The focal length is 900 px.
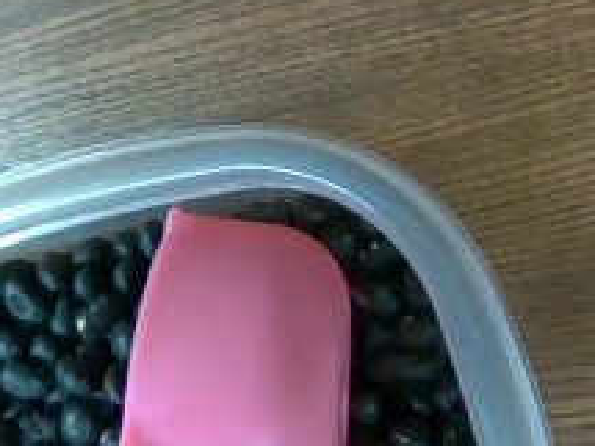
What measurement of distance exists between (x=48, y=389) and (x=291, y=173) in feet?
0.252

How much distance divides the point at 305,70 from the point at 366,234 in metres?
0.058

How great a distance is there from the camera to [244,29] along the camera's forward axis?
0.751ft

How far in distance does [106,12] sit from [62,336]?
0.308 feet

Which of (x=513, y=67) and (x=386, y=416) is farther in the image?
(x=513, y=67)

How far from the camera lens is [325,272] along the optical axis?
0.177m

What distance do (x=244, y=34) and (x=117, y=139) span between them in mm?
45

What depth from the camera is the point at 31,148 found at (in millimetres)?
248

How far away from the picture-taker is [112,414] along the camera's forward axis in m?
0.189

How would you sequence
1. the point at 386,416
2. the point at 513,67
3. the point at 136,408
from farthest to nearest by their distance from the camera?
the point at 513,67 → the point at 386,416 → the point at 136,408

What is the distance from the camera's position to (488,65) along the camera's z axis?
0.215 m

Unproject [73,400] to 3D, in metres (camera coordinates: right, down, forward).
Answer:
(-0.048, 0.037, 0.189)

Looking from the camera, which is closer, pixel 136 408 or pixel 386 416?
pixel 136 408

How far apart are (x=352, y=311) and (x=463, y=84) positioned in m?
0.065

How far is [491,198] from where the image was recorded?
0.218 meters

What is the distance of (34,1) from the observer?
243mm

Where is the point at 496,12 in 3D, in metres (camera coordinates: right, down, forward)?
(0.046, -0.049, 0.213)

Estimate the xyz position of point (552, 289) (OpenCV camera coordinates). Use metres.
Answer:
(0.058, 0.015, 0.216)

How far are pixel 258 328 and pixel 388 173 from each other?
38 millimetres

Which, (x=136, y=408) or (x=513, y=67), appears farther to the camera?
(x=513, y=67)

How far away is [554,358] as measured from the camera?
0.714 ft

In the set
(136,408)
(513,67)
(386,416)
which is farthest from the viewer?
(513,67)

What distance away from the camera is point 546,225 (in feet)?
0.705
